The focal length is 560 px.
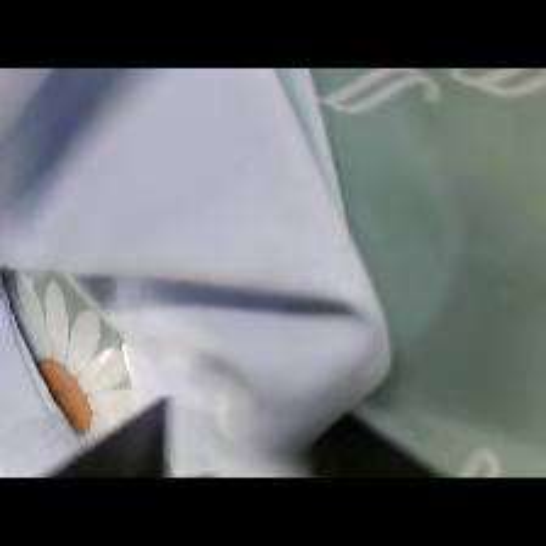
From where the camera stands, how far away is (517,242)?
0.12 metres

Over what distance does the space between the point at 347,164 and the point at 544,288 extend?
5.6 centimetres

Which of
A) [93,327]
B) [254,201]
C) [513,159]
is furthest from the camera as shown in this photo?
[93,327]

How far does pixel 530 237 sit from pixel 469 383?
1.66 inches

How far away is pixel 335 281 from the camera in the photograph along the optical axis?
0.16m

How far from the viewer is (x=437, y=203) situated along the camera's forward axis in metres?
0.14

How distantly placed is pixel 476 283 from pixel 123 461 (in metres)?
0.10

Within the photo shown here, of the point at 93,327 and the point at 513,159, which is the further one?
the point at 93,327

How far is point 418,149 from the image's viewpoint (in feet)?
0.44

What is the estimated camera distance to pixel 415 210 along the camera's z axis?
0.14 metres

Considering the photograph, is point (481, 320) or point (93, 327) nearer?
point (481, 320)

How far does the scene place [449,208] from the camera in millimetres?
133

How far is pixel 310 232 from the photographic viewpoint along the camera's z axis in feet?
0.52

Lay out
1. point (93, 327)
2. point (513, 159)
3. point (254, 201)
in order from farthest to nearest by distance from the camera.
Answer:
1. point (93, 327)
2. point (254, 201)
3. point (513, 159)

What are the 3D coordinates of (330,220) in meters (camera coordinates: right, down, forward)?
(0.026, -0.023, 0.155)

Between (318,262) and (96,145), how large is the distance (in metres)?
0.09

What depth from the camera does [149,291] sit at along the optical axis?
0.20 meters

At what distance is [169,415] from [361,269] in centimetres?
7.7

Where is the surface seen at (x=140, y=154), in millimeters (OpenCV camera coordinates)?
(-32, -49, 186)

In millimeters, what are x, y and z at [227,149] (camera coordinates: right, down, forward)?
(-3, -46, 166)

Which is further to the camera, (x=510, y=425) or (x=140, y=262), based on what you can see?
(x=140, y=262)

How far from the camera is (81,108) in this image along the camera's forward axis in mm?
191

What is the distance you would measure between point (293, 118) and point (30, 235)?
0.438 ft
